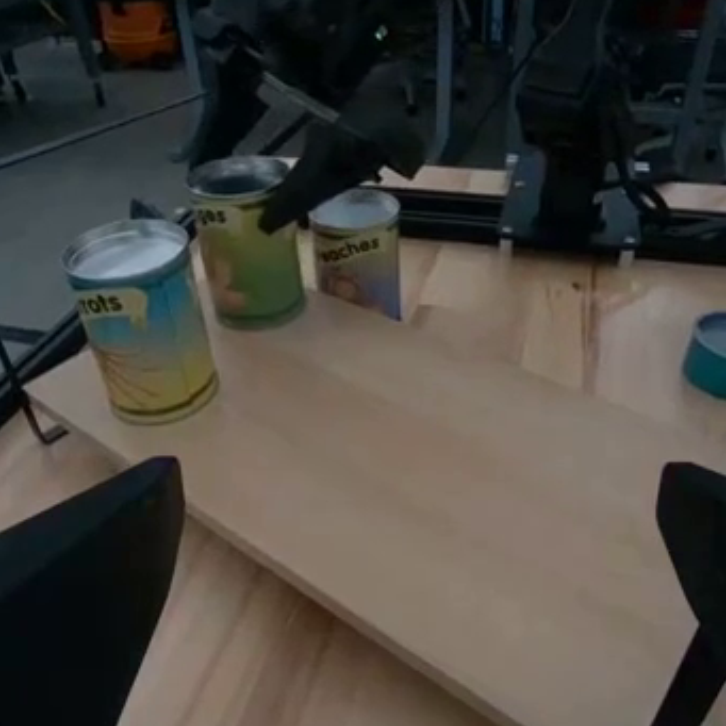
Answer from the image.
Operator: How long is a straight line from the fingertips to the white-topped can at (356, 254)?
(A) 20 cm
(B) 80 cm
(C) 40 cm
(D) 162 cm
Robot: C
